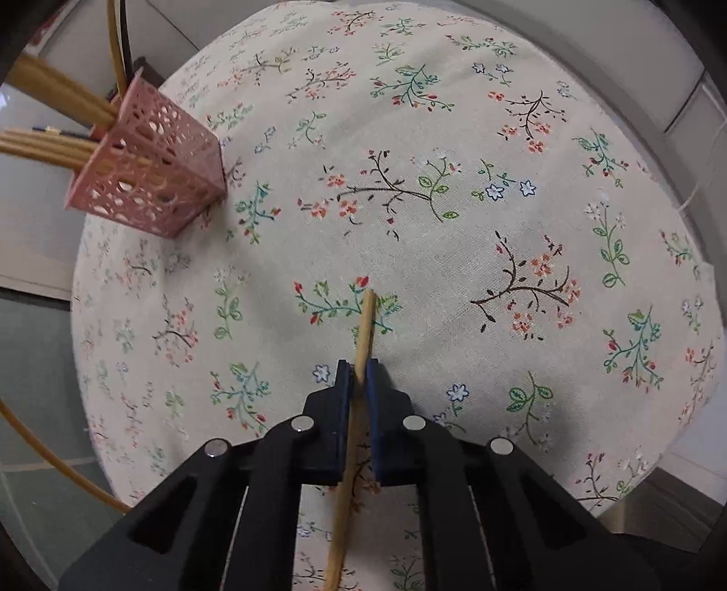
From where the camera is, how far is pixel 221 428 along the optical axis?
0.147m

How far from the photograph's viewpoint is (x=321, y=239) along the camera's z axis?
14.2 centimetres

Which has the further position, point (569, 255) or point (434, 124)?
point (434, 124)

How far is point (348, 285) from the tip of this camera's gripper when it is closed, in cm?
4.5

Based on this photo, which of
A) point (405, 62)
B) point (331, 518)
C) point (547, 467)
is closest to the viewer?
point (547, 467)

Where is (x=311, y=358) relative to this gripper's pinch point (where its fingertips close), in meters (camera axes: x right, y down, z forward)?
(-0.024, -0.008, 0.006)

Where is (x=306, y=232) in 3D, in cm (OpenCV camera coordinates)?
(-2.8, -3.6, 14.5)

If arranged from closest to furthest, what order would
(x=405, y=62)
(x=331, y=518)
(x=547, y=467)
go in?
(x=547, y=467) → (x=331, y=518) → (x=405, y=62)

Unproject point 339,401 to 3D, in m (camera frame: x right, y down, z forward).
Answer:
(-0.007, 0.035, 0.094)

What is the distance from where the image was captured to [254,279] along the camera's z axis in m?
0.152

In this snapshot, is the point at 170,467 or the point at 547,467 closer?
the point at 547,467

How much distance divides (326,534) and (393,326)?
0.127m

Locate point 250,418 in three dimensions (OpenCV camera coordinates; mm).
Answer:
(-62, 67, 141)

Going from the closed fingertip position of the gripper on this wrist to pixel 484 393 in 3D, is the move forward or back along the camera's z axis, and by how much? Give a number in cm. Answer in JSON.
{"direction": "back", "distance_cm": 1.9}

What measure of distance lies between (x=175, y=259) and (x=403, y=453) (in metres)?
0.201

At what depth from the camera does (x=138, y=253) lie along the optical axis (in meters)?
0.197

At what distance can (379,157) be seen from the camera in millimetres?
140

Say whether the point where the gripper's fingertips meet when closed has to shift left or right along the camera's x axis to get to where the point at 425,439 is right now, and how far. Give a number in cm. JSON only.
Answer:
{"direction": "right", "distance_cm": 1.8}

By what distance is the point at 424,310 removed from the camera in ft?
0.403

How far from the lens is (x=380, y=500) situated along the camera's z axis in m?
0.114

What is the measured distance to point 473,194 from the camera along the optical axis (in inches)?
4.85

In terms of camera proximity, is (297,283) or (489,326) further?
(297,283)

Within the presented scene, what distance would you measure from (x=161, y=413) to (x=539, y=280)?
10.30 inches

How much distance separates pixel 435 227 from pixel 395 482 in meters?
0.108

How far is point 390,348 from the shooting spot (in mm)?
125

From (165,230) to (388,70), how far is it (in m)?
0.202

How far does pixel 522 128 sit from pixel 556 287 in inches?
3.68
